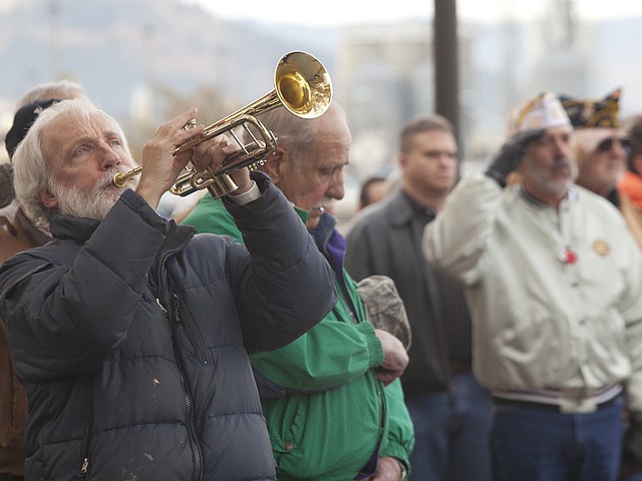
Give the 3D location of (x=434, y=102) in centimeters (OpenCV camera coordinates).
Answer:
(70, -85, 1259)

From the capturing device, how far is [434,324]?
1080cm

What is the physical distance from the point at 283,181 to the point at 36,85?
178 cm

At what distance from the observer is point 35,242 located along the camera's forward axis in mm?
7226

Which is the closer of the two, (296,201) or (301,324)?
(301,324)

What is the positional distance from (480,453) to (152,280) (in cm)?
585

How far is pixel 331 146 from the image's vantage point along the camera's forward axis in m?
7.09

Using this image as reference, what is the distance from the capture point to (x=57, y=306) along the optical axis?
16.5 feet

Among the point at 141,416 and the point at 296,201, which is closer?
the point at 141,416

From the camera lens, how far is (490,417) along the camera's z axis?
11.1 meters

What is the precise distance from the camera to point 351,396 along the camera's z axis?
674cm

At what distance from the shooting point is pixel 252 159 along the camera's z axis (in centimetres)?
550

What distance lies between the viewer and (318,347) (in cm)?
651

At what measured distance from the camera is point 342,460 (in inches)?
260

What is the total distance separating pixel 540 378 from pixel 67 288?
489 centimetres

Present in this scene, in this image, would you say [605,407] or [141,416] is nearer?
[141,416]

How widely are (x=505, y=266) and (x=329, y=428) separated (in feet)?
11.6

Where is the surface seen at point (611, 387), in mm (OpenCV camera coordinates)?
(1412, 714, 9896)

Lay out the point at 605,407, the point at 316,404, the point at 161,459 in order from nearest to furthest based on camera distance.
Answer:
1. the point at 161,459
2. the point at 316,404
3. the point at 605,407

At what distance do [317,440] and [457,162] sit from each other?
5.96m

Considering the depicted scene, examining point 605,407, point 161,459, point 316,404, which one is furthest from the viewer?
point 605,407

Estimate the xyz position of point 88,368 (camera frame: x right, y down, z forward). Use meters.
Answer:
(-0.59, 0.33, 5.17)

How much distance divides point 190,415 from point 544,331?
15.2 ft
